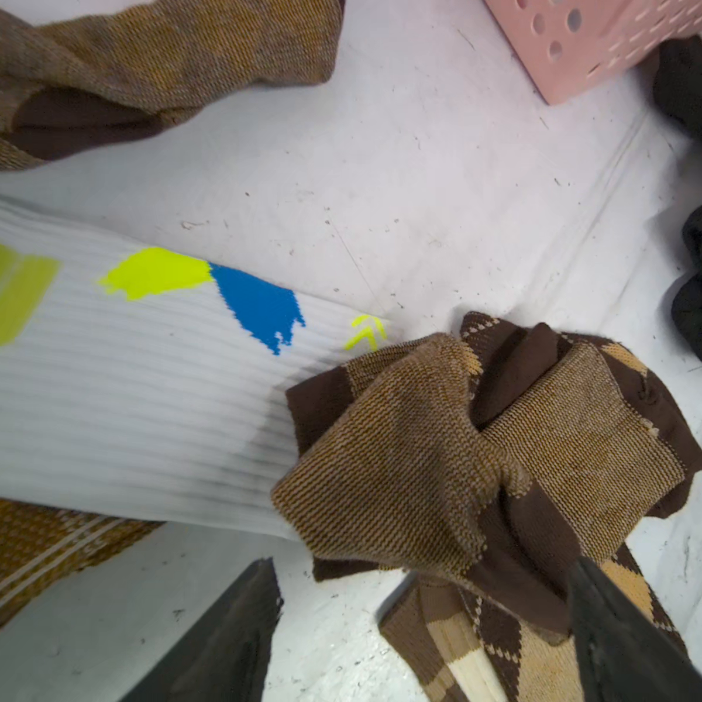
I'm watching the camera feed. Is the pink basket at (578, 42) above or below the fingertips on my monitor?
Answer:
above
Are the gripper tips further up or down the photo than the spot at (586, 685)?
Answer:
up
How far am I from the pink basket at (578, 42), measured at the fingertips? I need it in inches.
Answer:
8.4
